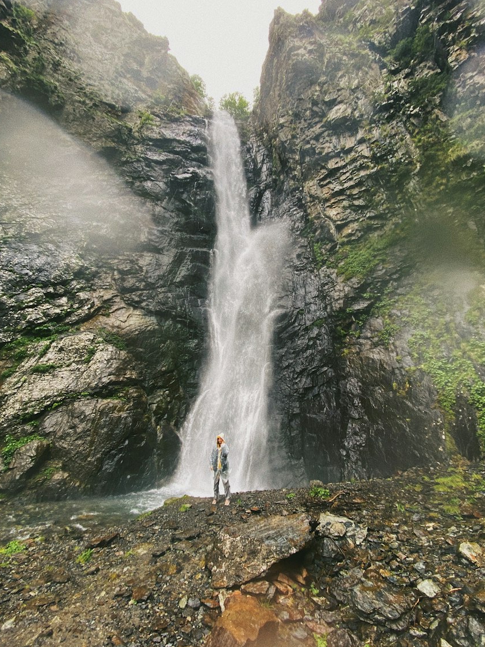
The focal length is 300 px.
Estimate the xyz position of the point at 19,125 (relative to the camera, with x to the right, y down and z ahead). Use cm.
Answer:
(-921, -817, 1204)

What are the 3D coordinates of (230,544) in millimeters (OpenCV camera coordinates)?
(-189, 3273, 4523)

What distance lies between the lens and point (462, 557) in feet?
13.0

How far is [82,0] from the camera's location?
60.5ft

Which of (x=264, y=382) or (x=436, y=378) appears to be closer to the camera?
(x=436, y=378)

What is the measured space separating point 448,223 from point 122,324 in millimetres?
11461

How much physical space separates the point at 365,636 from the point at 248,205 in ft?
59.0

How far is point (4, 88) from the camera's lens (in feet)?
37.9

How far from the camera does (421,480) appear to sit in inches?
266

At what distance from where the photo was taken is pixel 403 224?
10464 millimetres

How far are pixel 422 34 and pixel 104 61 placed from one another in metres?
16.8

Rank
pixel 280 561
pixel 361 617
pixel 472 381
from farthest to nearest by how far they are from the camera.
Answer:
pixel 472 381
pixel 280 561
pixel 361 617

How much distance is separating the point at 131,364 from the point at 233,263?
765 cm

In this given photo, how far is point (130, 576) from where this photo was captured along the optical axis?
4304mm

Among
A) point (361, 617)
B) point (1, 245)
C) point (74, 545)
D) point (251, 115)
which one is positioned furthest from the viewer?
point (251, 115)

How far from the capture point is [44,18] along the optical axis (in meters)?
15.6

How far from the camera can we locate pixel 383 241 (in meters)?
10.9

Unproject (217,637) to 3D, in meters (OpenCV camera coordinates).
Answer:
(-0.27, 3.24, 3.16)

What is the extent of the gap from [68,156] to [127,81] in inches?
357

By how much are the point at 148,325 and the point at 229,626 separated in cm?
986

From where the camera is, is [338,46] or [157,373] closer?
[157,373]

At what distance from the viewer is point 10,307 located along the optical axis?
32.0 ft
